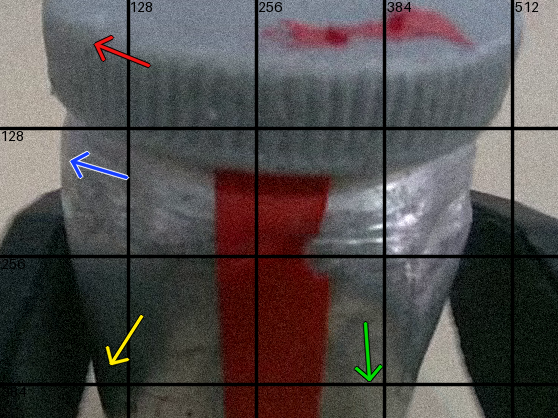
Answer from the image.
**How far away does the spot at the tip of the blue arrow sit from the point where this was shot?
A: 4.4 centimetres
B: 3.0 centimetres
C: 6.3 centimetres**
C

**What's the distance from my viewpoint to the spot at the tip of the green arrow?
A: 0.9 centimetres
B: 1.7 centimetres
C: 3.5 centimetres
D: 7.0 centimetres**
D

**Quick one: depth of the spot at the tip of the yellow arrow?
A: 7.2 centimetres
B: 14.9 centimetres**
A

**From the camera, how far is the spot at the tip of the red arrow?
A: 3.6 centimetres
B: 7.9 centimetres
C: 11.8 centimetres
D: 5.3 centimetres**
D

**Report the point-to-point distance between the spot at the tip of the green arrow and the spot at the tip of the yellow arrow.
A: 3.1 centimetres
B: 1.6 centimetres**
A

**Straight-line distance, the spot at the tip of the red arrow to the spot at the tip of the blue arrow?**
1.5 centimetres

